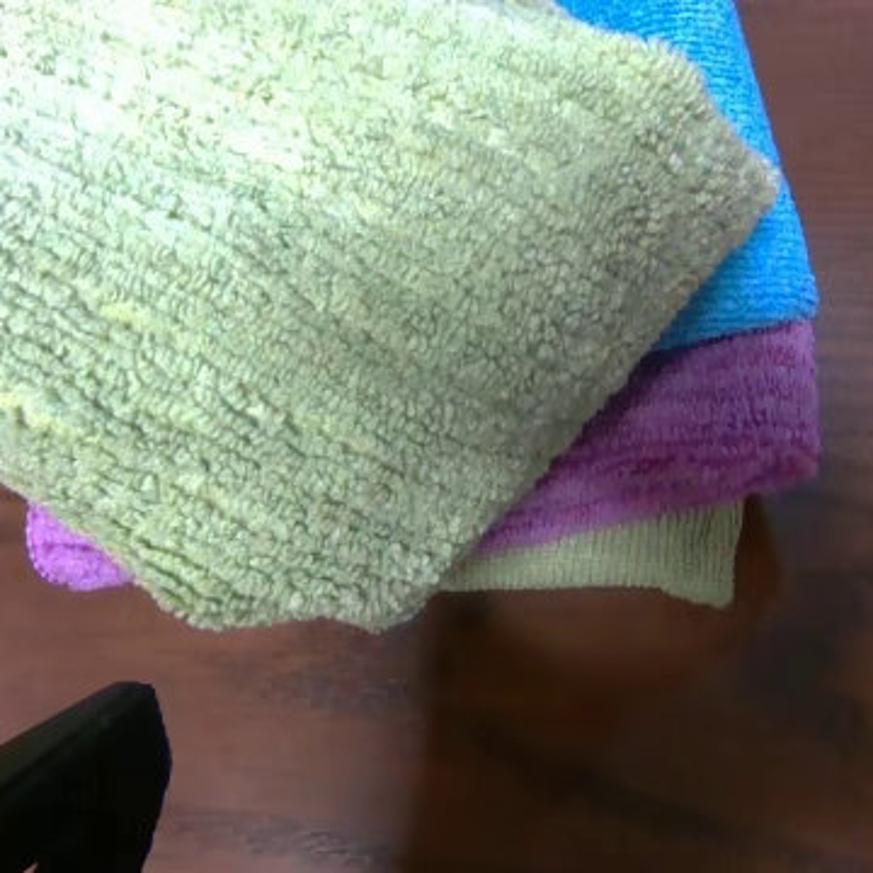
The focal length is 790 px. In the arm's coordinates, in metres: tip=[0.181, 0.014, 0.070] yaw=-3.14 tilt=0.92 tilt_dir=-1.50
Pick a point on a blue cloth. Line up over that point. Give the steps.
Blue cloth: at (755, 294)
Where the gripper would land: (537, 764)
Offset right in the image: about 0.043 m
Offset up in the image: about 0.076 m
Image right, in the arm's axes = (cos(yaw), sin(yaw)) = (cos(-3.14), sin(-3.14)) = (-1.000, -0.002)
Image up, in the arm's axes = (-sin(yaw), cos(yaw)) = (0.002, -1.000)
Move = offset right * image right + offset up * image up = 0.043 * (-1.000, -0.002) + 0.076 * (0.002, -1.000) = (-0.043, -0.076) m
New position = tip + move = (0.181, 0.014) + (-0.043, -0.076) = (0.138, -0.062) m
Length of the move = sqrt((-0.043)^2 + (-0.076)^2) = 0.087 m
Lined up already (within 0.02 m)? 0.087 >= 0.02, so no
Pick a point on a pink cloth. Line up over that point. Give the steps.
Pink cloth: at (702, 437)
Where the gripper would land: (537, 764)
Offset right in the image: about 0.034 m
Offset up in the image: about 0.055 m
Image right, in the arm's axes = (cos(yaw), sin(yaw)) = (cos(-3.14), sin(-3.14)) = (-1.000, -0.002)
Image up, in the arm's axes = (-sin(yaw), cos(yaw)) = (0.002, -1.000)
Move = offset right * image right + offset up * image up = 0.034 * (-1.000, -0.002) + 0.055 * (0.002, -1.000) = (-0.034, -0.055) m
New position = tip + move = (0.181, 0.014) + (-0.034, -0.055) = (0.147, -0.041) m
Length of the move = sqrt((-0.034)^2 + (-0.055)^2) = 0.065 m
Lined up already (within 0.02 m)? 0.065 >= 0.02, so no
